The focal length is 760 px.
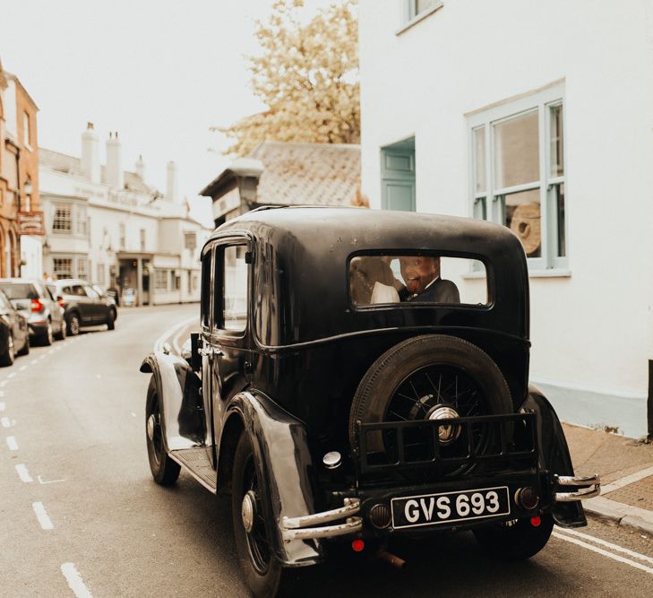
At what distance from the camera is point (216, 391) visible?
4730 mm

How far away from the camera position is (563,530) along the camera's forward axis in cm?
488

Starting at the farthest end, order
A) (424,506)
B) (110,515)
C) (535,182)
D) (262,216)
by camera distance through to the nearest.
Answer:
(535,182), (110,515), (262,216), (424,506)

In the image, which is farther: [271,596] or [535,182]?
[535,182]

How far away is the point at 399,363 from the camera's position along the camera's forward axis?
11.9 feet

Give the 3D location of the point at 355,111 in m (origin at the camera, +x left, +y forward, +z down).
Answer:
(-1.05, 27.67, -6.86)

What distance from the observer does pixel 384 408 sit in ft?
11.8

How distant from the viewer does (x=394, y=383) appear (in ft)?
11.8

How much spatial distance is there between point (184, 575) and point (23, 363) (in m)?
12.3

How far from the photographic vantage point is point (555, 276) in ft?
26.8

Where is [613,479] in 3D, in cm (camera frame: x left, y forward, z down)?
(-219, 577, 138)

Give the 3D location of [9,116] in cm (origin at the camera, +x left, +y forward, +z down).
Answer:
(1480, 3525, -853)

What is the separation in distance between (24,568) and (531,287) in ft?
20.0

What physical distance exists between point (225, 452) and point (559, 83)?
596cm

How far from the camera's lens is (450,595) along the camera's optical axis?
3799 millimetres

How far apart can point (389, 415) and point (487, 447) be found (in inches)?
20.6

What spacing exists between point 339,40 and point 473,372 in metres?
25.9

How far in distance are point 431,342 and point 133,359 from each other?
1308 cm

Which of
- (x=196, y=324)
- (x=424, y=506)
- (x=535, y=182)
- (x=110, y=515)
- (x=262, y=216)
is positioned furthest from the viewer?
(x=196, y=324)

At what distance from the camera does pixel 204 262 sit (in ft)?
17.1

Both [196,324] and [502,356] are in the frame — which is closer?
[502,356]

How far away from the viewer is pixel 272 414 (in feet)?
12.2

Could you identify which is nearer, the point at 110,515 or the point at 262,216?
the point at 262,216
